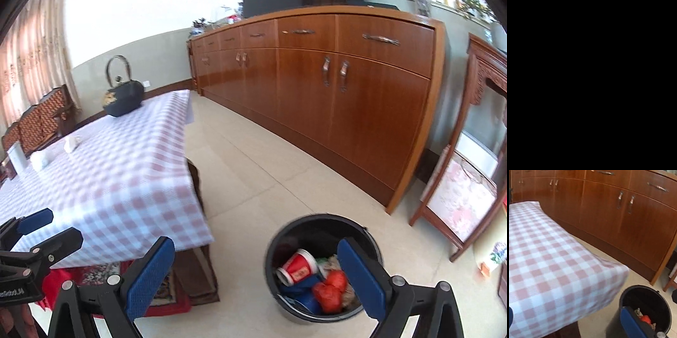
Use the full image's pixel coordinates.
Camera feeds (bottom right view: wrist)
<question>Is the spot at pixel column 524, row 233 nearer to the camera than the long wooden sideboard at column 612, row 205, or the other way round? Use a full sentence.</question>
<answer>Between the long wooden sideboard at column 612, row 205 and the spot at pixel column 524, row 233, the one that comes first in depth is the spot at pixel column 524, row 233.</answer>
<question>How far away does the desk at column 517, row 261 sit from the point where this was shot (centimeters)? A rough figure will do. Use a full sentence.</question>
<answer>Seen from the camera, the desk at column 517, row 261 lies at a depth of 19 cm.</answer>
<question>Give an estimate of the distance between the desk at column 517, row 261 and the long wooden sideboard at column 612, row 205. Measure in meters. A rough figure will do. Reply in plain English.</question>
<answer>Straight-line distance, the desk at column 517, row 261 to the long wooden sideboard at column 612, row 205: 0.85 m.</answer>
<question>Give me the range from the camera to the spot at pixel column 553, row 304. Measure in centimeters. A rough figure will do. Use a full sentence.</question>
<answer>From the viewpoint of this photo, the spot at pixel column 553, row 304 is 16 cm away.</answer>
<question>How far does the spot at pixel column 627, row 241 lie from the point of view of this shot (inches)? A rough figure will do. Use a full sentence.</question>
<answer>In this image, the depth of the spot at pixel column 627, row 241 is roughly 37 in.</answer>
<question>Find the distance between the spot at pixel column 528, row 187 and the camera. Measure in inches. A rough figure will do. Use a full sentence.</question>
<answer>Along the camera's viewing axis, the spot at pixel column 528, row 187 is 57 in out.</answer>
